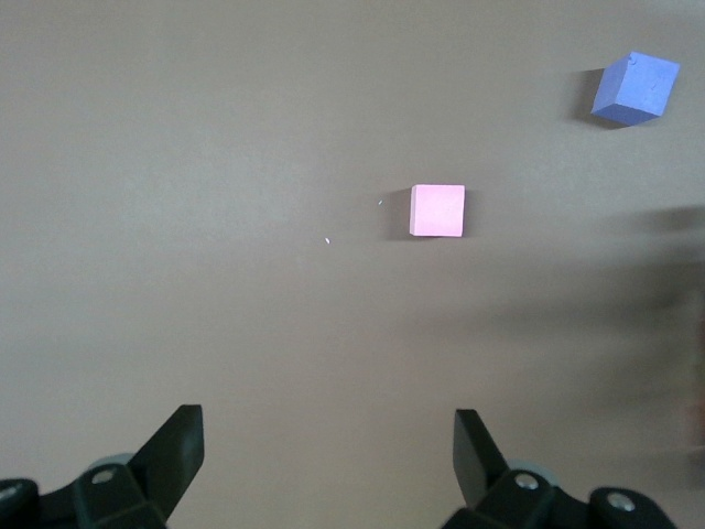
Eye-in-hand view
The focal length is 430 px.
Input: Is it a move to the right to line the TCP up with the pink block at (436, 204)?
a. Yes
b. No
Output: a
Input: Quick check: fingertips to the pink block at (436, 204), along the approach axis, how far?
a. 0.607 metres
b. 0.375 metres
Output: b
